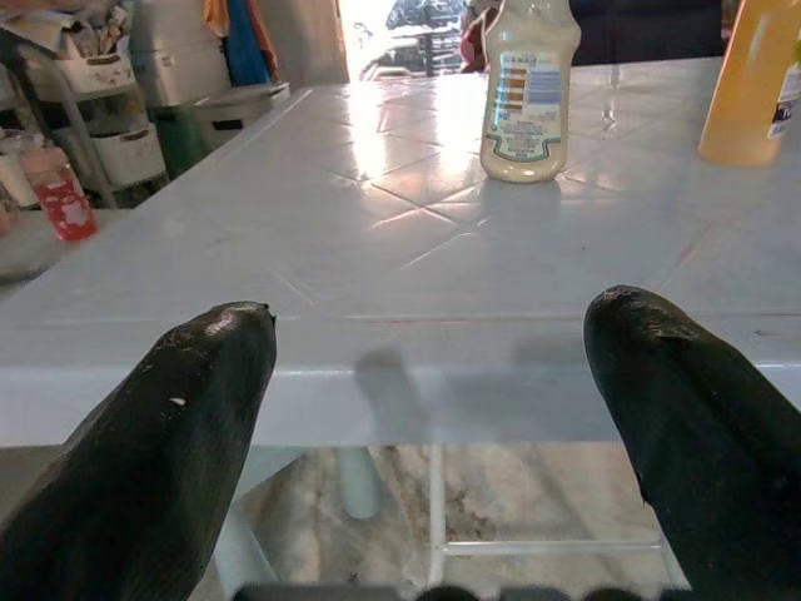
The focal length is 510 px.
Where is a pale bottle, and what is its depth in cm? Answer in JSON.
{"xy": [528, 90], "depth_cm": 32.2}
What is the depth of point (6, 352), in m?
0.21
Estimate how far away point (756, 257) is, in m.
0.25
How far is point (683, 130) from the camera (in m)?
0.47
